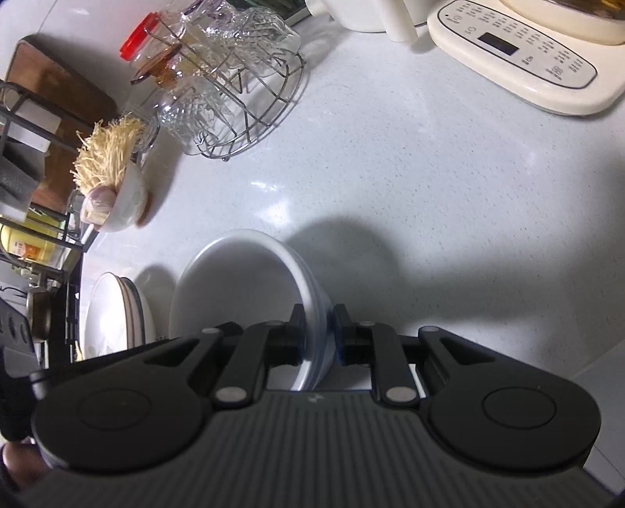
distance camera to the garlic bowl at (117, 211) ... 32.4 cm
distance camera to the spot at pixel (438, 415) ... 4.7 cm
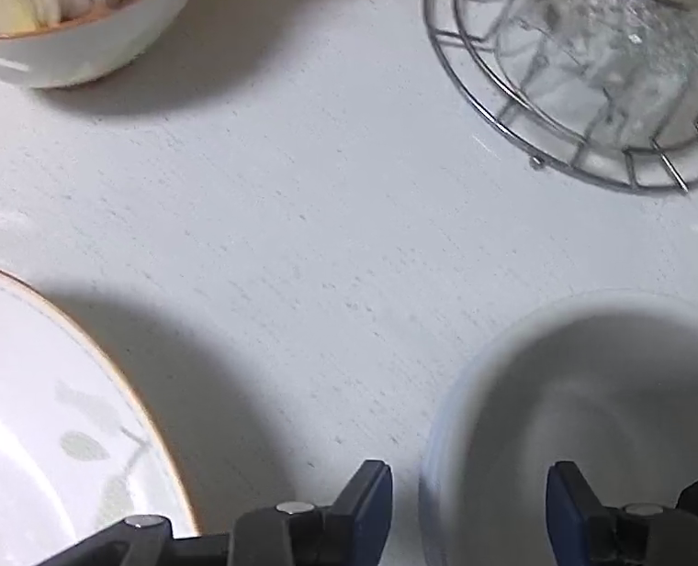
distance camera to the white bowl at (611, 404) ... 19.9 cm
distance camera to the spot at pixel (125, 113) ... 26.2 cm
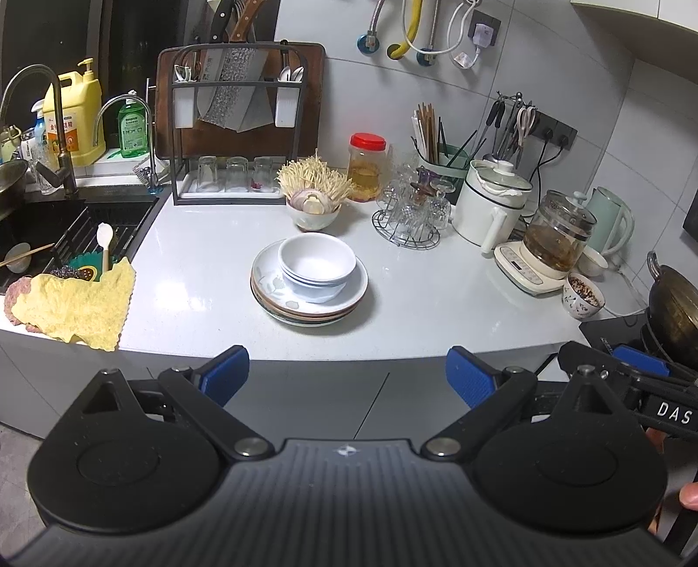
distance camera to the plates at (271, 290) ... 51.6 cm
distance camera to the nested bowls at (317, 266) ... 60.7 cm
